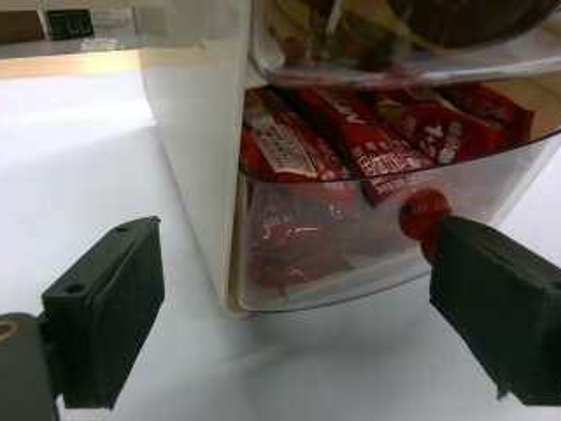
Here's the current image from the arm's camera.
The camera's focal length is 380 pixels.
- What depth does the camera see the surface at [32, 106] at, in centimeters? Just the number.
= 23.9
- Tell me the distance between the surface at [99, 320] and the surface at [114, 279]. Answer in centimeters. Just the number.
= 0.8
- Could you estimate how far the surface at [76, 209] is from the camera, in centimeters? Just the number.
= 18.1
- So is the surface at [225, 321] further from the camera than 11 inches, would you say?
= no
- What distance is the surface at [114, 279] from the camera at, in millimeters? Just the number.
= 70
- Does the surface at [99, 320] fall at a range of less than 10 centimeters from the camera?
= yes
